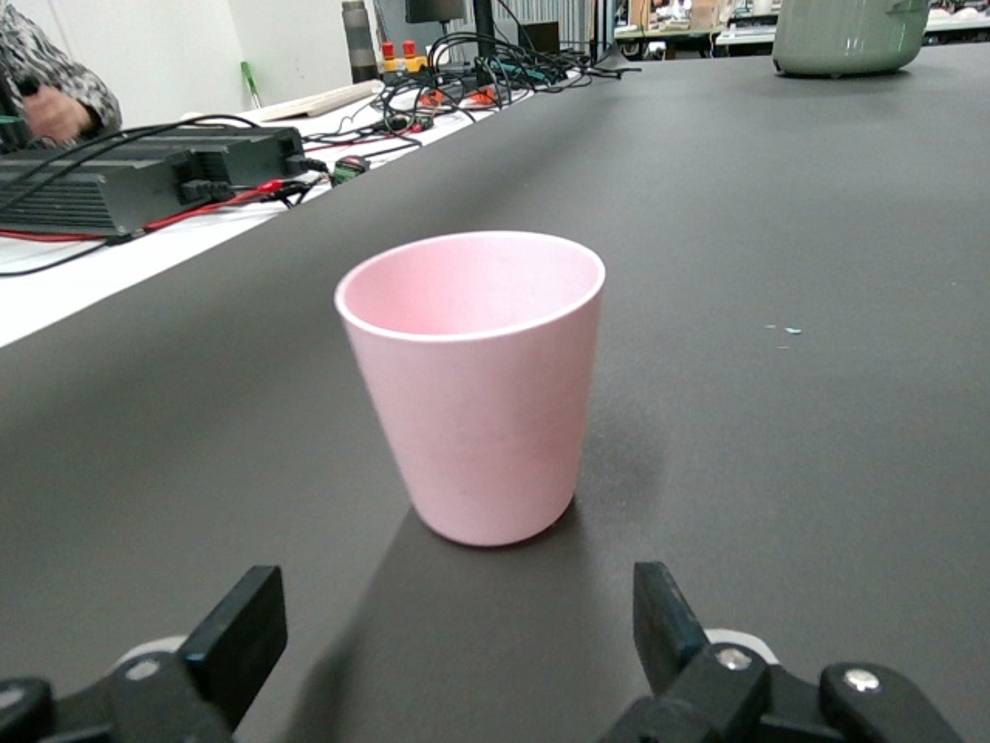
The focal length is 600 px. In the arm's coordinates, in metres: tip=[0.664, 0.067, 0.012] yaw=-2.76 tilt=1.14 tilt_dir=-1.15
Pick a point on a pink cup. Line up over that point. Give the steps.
Pink cup: pixel (461, 418)
Going straight down, the gripper lands at: (465, 619)
Offset right in the image ≈ 0.006 m
Offset up in the image ≈ 0.017 m
Image right, in the arm's axes = (cos(yaw), sin(yaw)) = (cos(-2.76), sin(-2.76)) = (-0.928, -0.372)
Image up, in the arm's axes = (-sin(yaw), cos(yaw)) = (0.372, -0.928)
Move = offset right × image right + offset up × image up = 0.006 × (-0.928, -0.372) + 0.017 × (0.372, -0.928) = (0.001, -0.018) m
Goal = tip + move = (0.664, 0.067) + (0.001, -0.018) = (0.665, 0.049) m
Length of the move = √(0.001² + (-0.018)²) = 0.018 m
Lined up before the move (within 0.02 m)? 0.018 < 0.02, so yes
